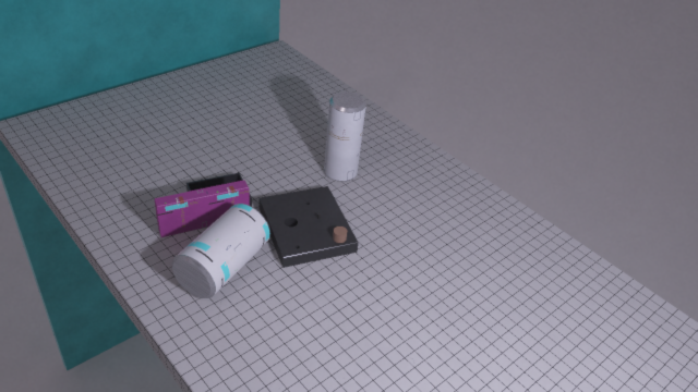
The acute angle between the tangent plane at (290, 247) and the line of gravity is 89°.
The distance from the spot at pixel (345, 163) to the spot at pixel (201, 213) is 23.0 cm.
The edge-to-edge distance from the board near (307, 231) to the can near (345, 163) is 3.5 cm.
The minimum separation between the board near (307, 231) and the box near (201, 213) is 1.8 cm.
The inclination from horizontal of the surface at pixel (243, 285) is 0°.
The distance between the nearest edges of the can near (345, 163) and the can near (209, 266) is 17.6 cm.
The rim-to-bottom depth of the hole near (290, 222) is 1.1 cm.
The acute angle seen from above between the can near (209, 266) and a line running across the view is 61°.
